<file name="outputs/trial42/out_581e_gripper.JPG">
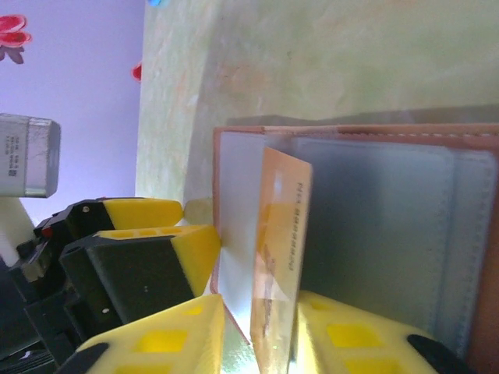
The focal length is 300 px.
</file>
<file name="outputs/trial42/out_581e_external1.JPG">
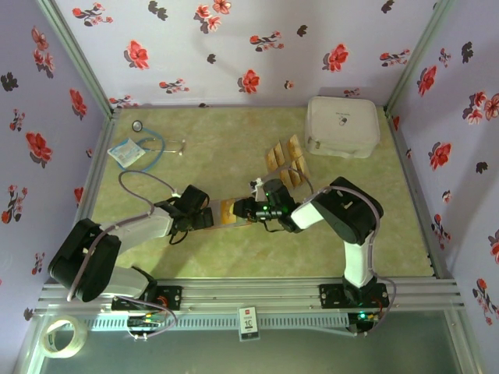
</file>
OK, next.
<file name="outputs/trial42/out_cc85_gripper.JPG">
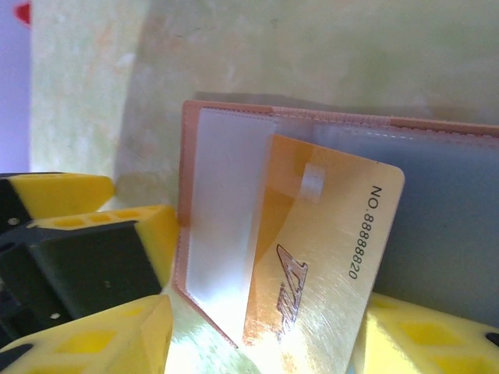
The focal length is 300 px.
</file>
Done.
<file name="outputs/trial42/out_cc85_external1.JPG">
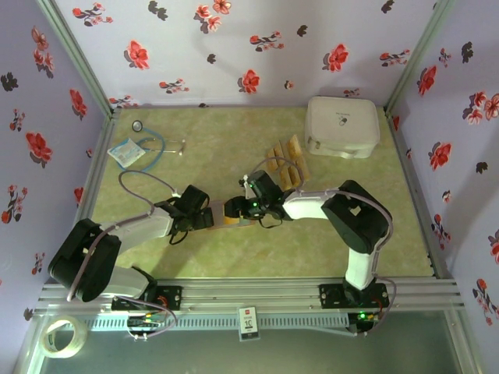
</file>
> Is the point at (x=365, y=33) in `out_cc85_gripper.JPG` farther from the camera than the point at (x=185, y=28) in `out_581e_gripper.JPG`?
No.
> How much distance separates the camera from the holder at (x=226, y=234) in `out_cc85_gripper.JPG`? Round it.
12 cm.
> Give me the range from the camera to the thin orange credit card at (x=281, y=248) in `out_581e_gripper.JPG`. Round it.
9 cm.
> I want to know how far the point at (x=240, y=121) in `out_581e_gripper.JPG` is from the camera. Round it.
17 cm.
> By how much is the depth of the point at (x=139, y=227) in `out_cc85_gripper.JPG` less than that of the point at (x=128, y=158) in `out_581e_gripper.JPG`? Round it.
48 cm.
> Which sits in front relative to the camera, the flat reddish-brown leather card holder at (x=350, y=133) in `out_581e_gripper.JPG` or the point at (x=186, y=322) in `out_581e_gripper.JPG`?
The point at (x=186, y=322) in `out_581e_gripper.JPG`.
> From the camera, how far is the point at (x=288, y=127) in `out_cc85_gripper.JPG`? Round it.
9 cm.
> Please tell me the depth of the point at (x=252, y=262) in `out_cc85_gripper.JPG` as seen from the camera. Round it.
11 cm.
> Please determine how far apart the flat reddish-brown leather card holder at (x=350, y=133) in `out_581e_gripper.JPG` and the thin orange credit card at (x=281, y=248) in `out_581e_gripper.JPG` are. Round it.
4 cm.
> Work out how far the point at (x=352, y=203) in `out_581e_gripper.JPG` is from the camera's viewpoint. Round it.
9 cm.
